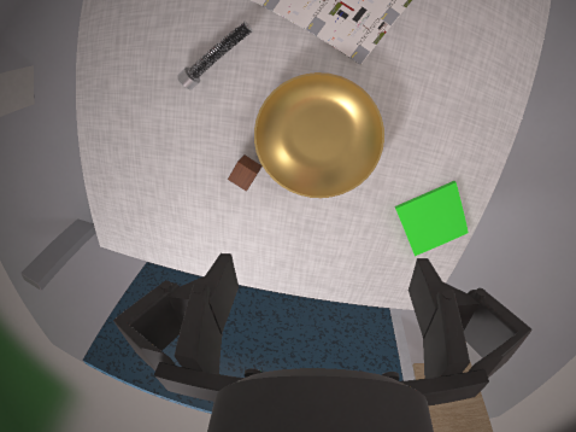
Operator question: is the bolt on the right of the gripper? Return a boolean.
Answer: false
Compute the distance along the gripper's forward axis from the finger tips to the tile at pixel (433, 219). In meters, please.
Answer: 0.270
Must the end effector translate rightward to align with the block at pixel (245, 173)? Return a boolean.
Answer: false
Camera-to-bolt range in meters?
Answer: 0.284
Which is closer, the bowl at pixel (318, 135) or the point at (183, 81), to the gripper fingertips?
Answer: bowl
